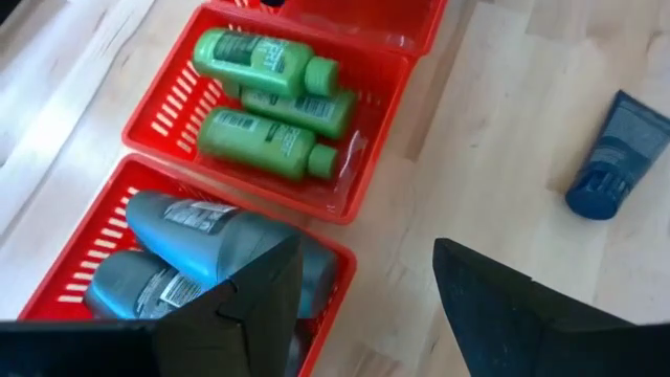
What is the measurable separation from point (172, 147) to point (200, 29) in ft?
0.283

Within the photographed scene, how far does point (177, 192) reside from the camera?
0.230m

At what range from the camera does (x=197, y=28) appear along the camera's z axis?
238mm

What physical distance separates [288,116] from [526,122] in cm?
19.2

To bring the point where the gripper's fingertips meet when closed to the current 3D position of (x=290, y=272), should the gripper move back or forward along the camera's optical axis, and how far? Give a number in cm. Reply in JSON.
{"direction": "back", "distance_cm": 2.2}

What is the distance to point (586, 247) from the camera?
0.241m

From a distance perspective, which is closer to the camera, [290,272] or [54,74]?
[290,272]

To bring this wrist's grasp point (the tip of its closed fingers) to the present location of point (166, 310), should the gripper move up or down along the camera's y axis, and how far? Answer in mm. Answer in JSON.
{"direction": "down", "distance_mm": 40}

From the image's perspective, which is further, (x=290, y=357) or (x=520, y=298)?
(x=290, y=357)

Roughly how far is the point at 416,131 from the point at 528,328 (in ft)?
0.754

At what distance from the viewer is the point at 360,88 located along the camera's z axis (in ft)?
0.836

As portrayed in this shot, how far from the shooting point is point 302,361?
0.173m

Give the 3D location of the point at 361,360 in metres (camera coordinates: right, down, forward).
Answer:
(0.016, 0.114, 0.227)

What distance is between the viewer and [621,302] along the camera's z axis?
9.00 inches

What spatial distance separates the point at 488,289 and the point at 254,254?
10.6 centimetres

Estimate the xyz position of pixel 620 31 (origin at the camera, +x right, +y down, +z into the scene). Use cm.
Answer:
(25.1, -14.2, 29.8)

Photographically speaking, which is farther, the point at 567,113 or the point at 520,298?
the point at 567,113

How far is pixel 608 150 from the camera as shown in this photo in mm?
234

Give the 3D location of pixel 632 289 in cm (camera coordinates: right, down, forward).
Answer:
(20.3, 6.7, 23.1)

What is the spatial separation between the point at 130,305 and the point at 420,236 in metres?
0.187

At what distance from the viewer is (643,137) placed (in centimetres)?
23.4

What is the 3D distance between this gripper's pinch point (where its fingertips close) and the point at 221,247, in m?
0.079

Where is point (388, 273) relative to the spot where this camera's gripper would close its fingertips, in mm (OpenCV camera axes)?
(27, 40, 134)

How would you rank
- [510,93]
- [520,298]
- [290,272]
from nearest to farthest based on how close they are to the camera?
[520,298], [290,272], [510,93]

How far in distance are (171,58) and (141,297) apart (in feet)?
0.518

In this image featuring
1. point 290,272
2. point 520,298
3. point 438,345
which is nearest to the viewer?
point 520,298

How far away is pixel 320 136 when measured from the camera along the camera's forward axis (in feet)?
0.849
